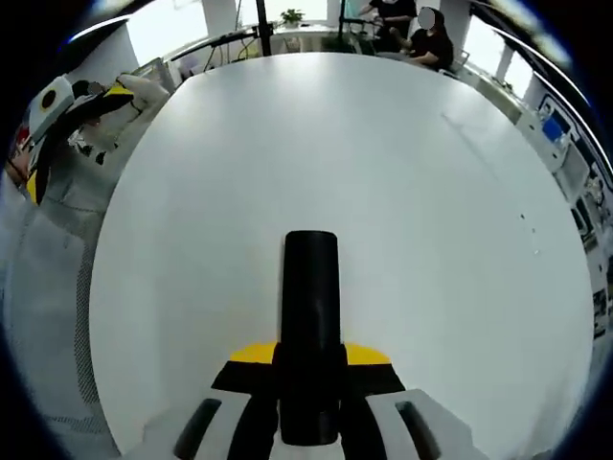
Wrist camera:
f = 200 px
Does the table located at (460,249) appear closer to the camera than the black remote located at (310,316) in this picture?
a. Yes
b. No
b
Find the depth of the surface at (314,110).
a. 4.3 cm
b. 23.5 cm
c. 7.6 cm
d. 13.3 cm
b
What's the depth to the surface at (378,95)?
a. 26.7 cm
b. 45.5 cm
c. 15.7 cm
a
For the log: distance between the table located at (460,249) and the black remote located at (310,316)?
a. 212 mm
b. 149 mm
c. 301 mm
b
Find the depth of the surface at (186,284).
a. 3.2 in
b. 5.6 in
b
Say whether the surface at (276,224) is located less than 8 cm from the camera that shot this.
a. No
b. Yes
a
